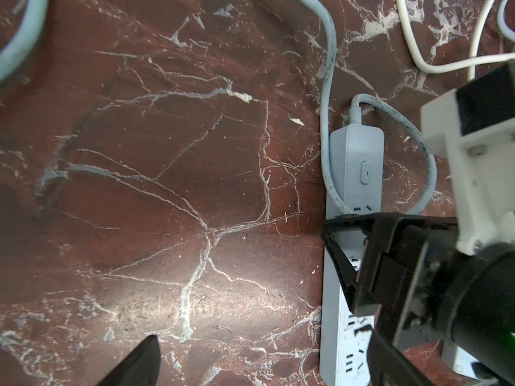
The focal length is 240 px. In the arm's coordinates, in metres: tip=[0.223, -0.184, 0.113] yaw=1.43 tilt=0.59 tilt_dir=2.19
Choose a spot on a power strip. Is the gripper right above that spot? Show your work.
Power strip: at (356, 142)
Where the gripper would land: (207, 269)
Gap right in the image ≈ 0.122 m
Gap up in the image ≈ 0.095 m
Image right, in the arm's axes = (cos(yaw), sin(yaw)) = (cos(1.43), sin(1.43)) = (0.140, 0.990)
Image up, in the arm's axes = (-sin(yaw), cos(yaw)) = (-0.990, 0.140)
Move = gap right × image right + gap up × image up = 0.122 × (0.140, 0.990) + 0.095 × (-0.990, 0.140) = (-0.077, 0.134) m
Target = tip + move = (0.223, -0.184) + (-0.077, 0.134) = (0.146, -0.050) m
Length of the move = √((-0.077)² + 0.134²) = 0.155 m
Lined up (within 0.02 m)? 0.155 ≥ 0.02, so no
